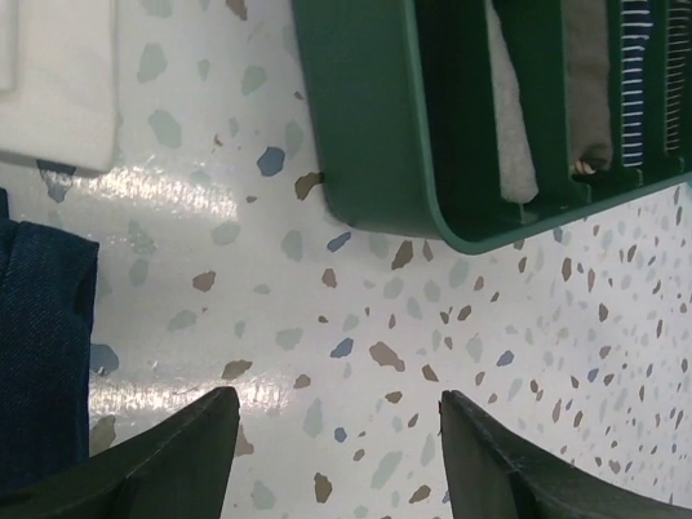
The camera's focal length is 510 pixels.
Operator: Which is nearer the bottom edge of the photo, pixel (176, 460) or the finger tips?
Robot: pixel (176, 460)
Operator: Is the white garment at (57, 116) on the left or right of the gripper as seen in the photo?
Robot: left
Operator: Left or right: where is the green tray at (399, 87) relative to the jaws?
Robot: right
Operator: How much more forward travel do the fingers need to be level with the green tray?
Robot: 101 mm
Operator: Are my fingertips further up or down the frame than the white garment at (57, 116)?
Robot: down
